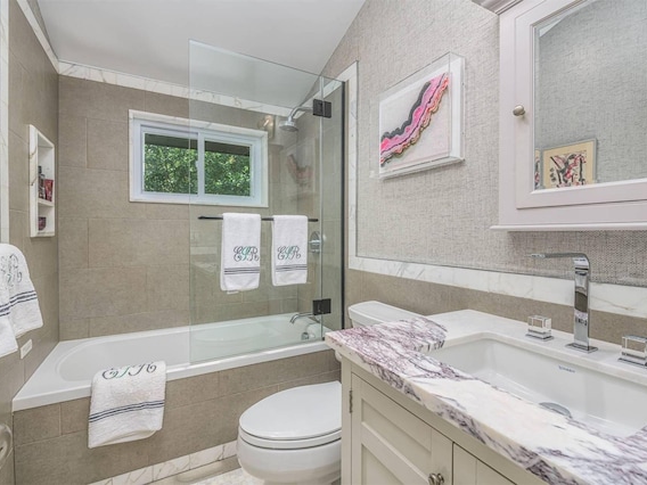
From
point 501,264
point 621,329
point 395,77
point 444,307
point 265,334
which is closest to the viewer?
point 621,329

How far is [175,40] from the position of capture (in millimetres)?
2102

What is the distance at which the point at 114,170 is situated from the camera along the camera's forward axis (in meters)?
2.35

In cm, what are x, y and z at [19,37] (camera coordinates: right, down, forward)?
(-144, -98, 158)

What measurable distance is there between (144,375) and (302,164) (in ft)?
4.90

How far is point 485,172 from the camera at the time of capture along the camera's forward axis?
4.05 feet

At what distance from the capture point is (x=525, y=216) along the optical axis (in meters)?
1.04

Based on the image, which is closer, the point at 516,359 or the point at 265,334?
the point at 516,359

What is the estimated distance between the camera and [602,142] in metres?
0.89

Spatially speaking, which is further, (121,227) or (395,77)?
(121,227)

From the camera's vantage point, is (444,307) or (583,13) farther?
(444,307)

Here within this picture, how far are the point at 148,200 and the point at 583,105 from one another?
101 inches

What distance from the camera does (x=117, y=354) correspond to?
2.28 m

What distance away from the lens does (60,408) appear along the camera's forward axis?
58.3 inches

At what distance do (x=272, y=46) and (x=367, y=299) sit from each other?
5.89ft

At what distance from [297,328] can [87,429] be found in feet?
3.77

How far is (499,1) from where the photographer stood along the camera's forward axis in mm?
1055

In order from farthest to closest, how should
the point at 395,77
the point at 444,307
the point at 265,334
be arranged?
the point at 265,334 > the point at 395,77 > the point at 444,307

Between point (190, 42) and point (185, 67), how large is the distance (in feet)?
2.00

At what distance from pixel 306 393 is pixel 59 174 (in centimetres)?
214

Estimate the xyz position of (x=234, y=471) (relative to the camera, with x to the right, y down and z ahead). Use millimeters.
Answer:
(-468, 1209, 1714)

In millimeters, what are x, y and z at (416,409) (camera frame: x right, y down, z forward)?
(209, 374, 716)

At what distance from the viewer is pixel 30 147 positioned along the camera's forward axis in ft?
5.46
